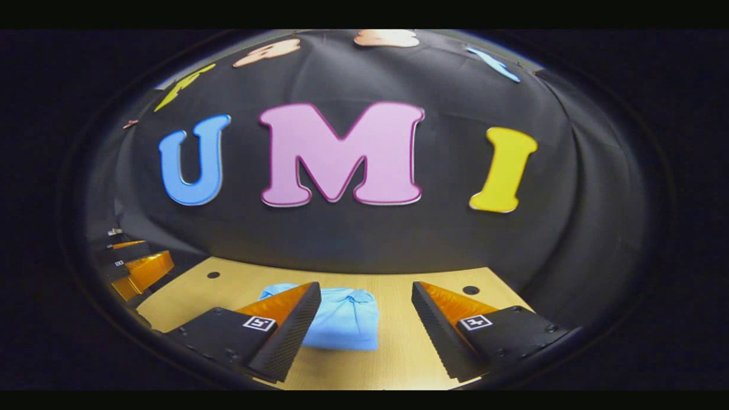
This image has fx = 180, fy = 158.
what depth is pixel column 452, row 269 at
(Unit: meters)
0.515 meters
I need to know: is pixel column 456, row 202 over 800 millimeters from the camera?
no
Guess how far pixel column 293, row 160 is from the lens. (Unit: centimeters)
34.3 centimeters
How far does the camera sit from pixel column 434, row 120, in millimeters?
308 millimeters
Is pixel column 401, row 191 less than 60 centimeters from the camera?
yes
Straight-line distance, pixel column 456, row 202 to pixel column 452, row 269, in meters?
0.289 meters
